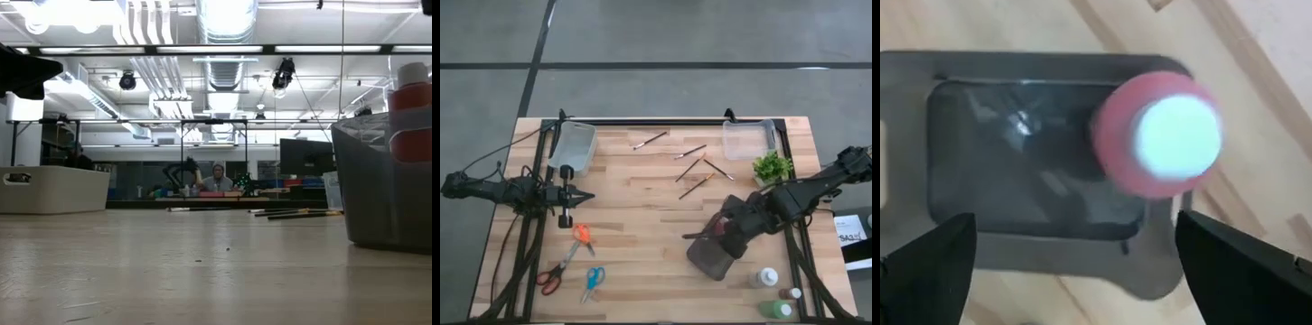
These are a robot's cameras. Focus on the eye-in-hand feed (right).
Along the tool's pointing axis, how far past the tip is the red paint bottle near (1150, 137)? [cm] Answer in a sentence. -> The gripper's remaining advance to be level with the red paint bottle near (1150, 137) is 3 cm.
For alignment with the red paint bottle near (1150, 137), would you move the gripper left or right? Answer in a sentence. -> In the photo, the red paint bottle near (1150, 137) is found to the right of the gripper.
